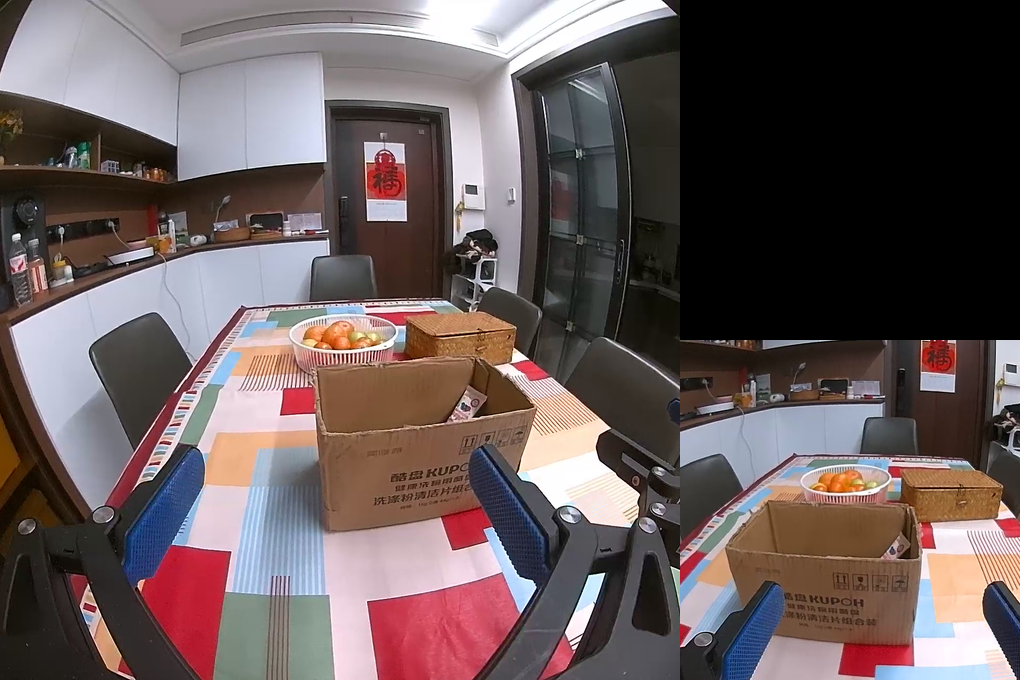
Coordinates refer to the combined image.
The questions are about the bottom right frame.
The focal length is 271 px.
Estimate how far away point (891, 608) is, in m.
0.30
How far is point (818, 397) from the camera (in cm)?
207.5
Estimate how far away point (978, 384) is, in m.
2.27
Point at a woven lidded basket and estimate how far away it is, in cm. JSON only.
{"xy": [952, 494], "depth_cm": 65.0}
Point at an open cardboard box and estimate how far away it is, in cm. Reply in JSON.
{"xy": [831, 590], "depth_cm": 28.8}
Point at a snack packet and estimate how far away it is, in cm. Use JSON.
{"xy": [896, 548], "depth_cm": 40.0}
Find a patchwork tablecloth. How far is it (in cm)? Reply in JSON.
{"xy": [950, 642], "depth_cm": 33.8}
